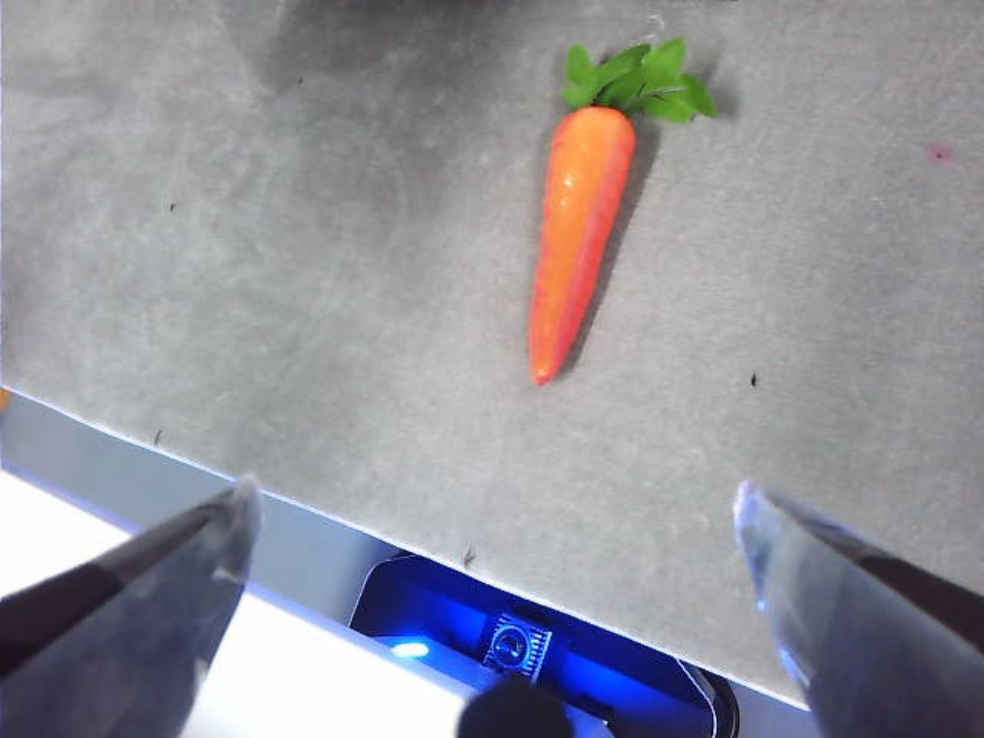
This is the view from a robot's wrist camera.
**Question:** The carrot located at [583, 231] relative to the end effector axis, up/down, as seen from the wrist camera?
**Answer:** 1.2 cm up

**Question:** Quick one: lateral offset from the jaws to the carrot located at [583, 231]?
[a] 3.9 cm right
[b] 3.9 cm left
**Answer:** [a]

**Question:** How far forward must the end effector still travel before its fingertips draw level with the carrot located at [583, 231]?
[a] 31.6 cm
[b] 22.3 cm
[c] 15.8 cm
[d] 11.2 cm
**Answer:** [b]

